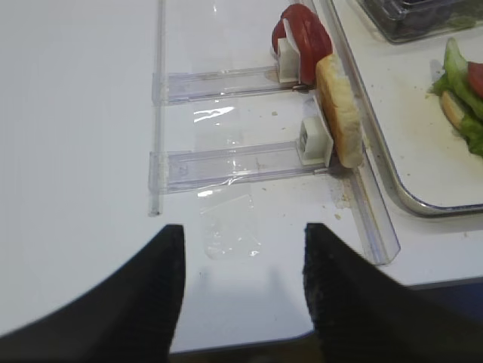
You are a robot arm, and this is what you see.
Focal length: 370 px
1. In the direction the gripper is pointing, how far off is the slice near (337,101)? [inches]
5.9
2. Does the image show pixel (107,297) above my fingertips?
no
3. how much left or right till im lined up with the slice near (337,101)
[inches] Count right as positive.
2.6
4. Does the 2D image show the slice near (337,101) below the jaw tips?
no
